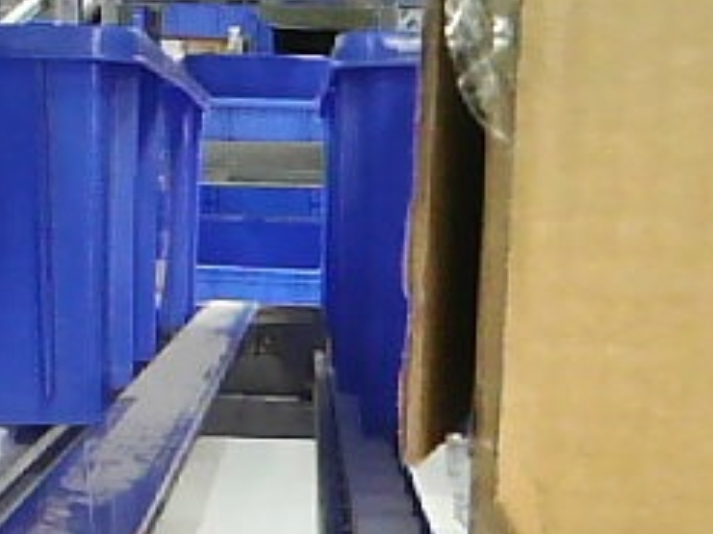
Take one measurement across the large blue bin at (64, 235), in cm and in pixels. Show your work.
Physical size: about 16.5 cm
Endpoints: (64, 27), (64, 419)
Size in pixels = 419 - 27 = 392 px
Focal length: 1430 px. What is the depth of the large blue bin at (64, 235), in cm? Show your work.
Depth = focal length * physical size / size in pixels = 1430 * 16.5 / 392 = 60.2 cm
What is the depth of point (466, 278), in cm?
30.9
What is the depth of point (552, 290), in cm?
27.4
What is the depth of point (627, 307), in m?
0.273
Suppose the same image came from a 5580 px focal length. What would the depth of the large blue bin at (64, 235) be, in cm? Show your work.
Depth = focal length * physical size / size in pixels = 5580 * 16.5 / 392 = 234.9 cm
